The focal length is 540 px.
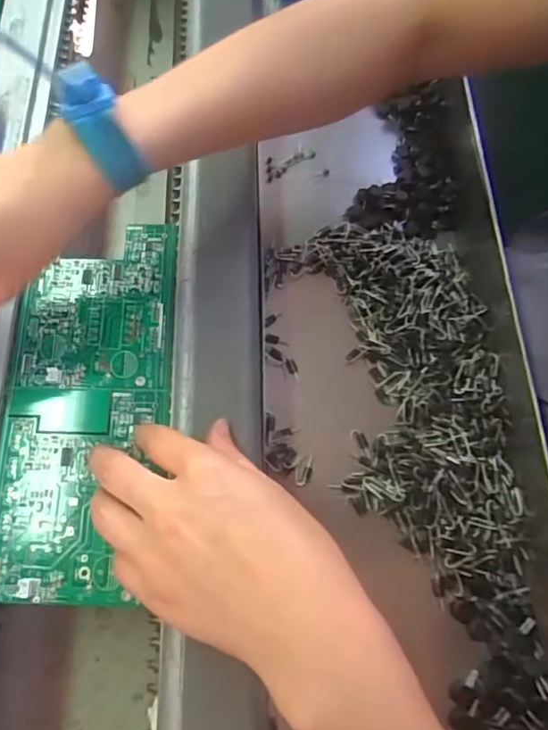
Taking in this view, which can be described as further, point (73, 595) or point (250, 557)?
point (73, 595)

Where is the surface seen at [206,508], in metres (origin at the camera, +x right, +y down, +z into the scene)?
(-0.031, 0.055, 0.230)

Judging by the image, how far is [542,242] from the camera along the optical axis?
470 millimetres

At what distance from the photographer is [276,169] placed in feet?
1.348

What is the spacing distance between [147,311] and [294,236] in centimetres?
21.9

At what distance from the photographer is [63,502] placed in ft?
0.956

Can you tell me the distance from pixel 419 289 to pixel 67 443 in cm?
24.5

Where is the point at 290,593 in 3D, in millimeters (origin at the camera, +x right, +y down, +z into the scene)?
(2, 81, 216)

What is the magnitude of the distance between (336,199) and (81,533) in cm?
34.7

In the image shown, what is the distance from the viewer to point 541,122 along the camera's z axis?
42.0 cm

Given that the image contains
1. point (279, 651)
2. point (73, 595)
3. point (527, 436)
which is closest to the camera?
point (279, 651)

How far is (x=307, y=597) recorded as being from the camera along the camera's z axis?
0.216 m

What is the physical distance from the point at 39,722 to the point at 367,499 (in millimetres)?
247

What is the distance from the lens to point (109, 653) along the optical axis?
0.367 meters

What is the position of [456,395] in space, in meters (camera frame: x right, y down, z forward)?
(0.109, 0.014, 0.371)

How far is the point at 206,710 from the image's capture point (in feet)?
0.878

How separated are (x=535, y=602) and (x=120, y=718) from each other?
0.257 metres

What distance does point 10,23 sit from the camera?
36.0 cm

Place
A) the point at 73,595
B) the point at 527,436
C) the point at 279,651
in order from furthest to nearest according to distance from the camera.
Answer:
the point at 527,436
the point at 73,595
the point at 279,651

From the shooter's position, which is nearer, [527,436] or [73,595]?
[73,595]

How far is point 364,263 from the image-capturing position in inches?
15.24

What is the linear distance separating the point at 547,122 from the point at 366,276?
184 millimetres
